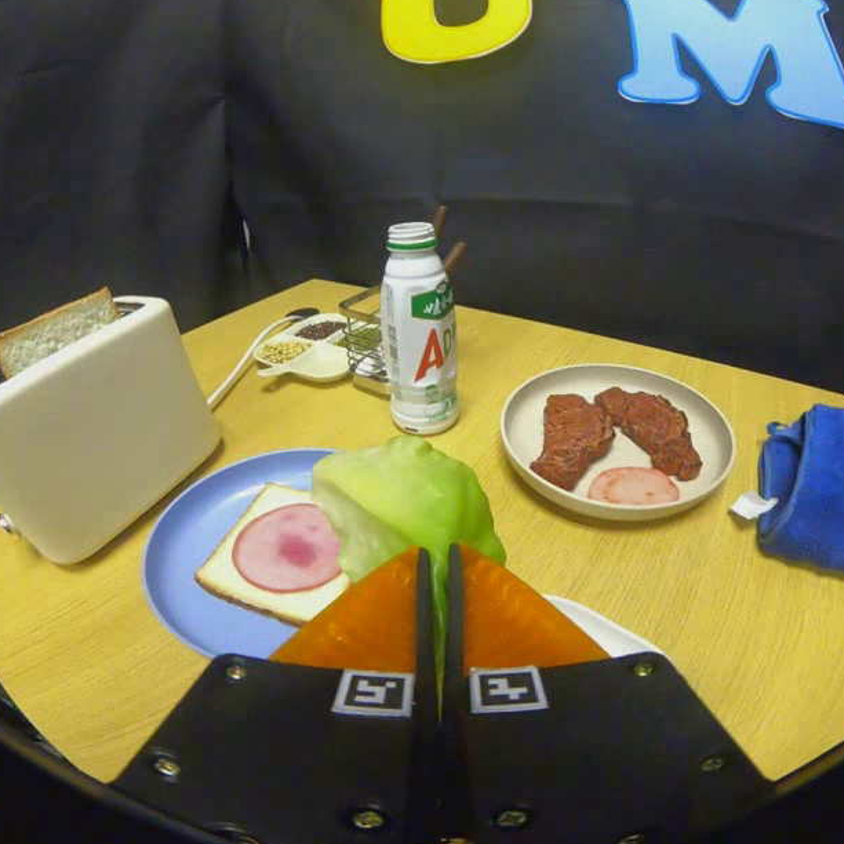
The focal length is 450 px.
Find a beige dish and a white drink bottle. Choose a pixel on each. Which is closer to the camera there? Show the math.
Beige dish: at (585, 379), depth ≈ 43.5 cm
White drink bottle: at (414, 286), depth ≈ 33.0 cm
Compare the depths: 33.0 < 43.5
Answer: white drink bottle
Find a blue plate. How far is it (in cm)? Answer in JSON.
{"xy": [218, 628], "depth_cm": 19.4}
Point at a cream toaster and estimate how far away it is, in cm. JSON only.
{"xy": [76, 435], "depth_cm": 22.5}
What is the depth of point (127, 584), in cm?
22.1
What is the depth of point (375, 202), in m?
0.710
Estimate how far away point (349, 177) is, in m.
0.709
